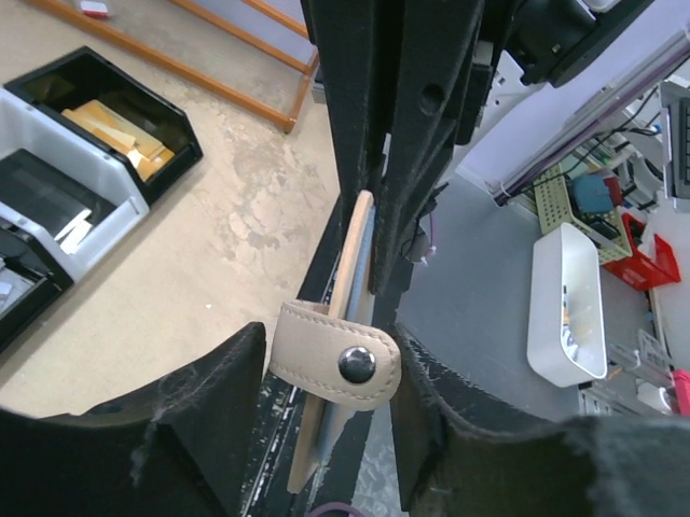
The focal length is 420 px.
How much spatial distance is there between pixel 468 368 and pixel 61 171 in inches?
24.30

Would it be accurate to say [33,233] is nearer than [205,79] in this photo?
Yes

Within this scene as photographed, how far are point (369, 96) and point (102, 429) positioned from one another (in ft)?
0.39

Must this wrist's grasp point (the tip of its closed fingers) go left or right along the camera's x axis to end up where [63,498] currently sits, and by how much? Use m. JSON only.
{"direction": "left", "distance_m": 0.024}

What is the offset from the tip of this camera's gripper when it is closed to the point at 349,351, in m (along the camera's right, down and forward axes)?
(0.008, 0.001, -0.026)

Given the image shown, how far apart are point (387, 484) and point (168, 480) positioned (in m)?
0.51

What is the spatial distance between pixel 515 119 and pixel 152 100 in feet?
2.17

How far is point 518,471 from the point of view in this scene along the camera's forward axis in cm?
4.6

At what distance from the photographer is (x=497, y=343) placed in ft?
2.37

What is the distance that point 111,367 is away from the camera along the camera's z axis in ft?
1.41

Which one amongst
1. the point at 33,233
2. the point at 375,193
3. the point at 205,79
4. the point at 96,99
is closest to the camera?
the point at 375,193

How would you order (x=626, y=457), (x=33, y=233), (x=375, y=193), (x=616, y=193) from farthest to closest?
(x=616, y=193)
(x=33, y=233)
(x=375, y=193)
(x=626, y=457)

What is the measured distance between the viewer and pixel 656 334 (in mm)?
2768

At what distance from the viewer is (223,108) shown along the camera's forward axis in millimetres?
684

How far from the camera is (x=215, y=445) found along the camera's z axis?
0.293 ft

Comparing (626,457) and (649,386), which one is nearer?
(626,457)

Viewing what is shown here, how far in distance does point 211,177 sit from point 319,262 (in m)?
0.20

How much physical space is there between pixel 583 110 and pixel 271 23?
0.60 m

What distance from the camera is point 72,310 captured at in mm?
438

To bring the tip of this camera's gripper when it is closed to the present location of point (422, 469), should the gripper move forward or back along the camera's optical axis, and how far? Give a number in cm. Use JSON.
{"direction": "back", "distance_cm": 6.7}

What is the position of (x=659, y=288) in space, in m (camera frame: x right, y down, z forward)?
(2.192, 0.184, 2.941)

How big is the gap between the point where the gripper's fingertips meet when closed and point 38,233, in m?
0.37

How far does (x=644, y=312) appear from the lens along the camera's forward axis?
2841 mm

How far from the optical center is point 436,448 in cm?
6.9

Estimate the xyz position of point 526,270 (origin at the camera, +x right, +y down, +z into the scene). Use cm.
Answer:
(36.8, 1.8, 87.2)

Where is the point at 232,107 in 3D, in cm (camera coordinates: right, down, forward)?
(-19.7, -25.8, 69.5)

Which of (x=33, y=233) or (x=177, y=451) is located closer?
(x=177, y=451)
